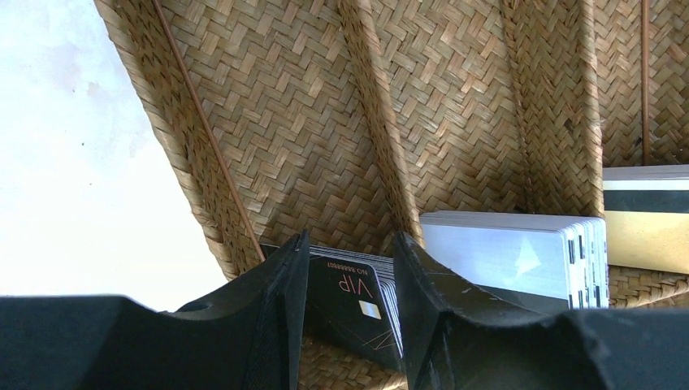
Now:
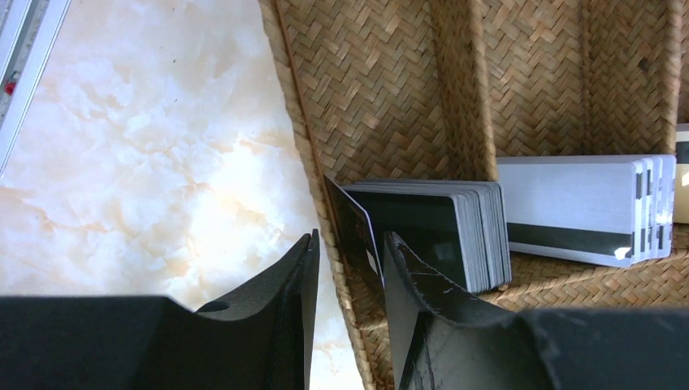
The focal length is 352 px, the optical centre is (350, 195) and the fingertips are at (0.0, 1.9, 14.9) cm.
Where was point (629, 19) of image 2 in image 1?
[551, 78]
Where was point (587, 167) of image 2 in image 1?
[519, 233]
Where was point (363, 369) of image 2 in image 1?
out of view
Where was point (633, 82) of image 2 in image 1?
[562, 140]
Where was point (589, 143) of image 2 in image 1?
[530, 189]
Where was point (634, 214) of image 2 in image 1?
[570, 278]
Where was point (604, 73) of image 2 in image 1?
[536, 125]
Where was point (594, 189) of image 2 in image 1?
[529, 255]
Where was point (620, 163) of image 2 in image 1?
[551, 230]
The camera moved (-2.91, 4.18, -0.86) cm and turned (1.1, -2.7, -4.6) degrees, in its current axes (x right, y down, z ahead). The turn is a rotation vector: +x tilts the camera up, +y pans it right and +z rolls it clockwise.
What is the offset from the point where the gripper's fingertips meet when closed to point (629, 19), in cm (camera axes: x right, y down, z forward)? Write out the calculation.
In image 1: (551, 78)
Lens distortion: small
Corrected for the turn = (551, 78) rotated by (-1.1, 2.7, 4.6) degrees = (581, 100)
Disparity in y = 100 − 19 = 81 px
Pixels from centre = 100 − 195 = -95 px
Depth = (focal length × move down − pixels from centre × move ahead) ÷ disparity = (352 × 4.18 − (-95) × (-0.86)) ÷ 81 = (1471.36 − 81.7) ÷ 81 = 1389.66 ÷ 81 = 17.2 cm
Right of the camera ≈ 13.8 cm
Down from the camera ≈ -8.7 cm
Offset = (right, down, depth) − fingertips = (13.8, -8.7, 17.2) − (0.0, 1.9, 14.9) = (13.8, -10.6, 2.3) cm
Is that point where the fingertips would close? no
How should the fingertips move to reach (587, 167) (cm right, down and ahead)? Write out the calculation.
In image 1: (519, 233)
Lens distortion: small
Corrected for the turn = (519, 233) rotated by (-1.1, 2.7, 4.6) degrees = (536, 255)
Disparity in y = 255 − 167 = 88 px
Pixels from centre = 255 − 195 = 60 px
Depth = (focal length × move down − pixels from centre × move ahead) ÷ disparity = (352 × 4.18 − 60 × (-0.86)) ÷ 88 = (1471.36 − (-51.6)) ÷ 88 = 1522.96 ÷ 88 = 17.3 cm
Right of the camera ≈ 11.8 cm
Down from the camera ≈ -1.4 cm
Offset = (right, down, depth) − fingertips = (11.8, -1.4, 17.3) − (0.0, 1.9, 14.9) = (11.8, -3.3, 2.4) cm
Is that point where the fingertips would close? no
